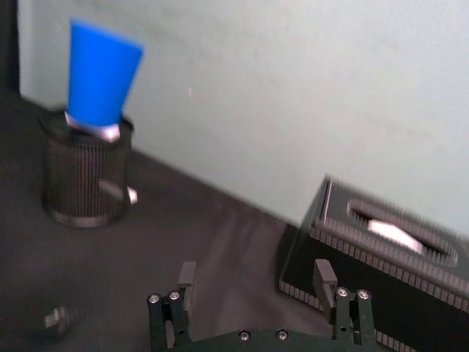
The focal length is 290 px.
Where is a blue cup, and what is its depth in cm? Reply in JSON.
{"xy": [101, 77], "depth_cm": 24.4}
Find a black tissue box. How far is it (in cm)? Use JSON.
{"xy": [381, 249], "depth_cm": 25.2}
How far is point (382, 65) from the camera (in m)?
0.58
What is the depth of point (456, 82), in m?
0.55
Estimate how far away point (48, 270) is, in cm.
24.2
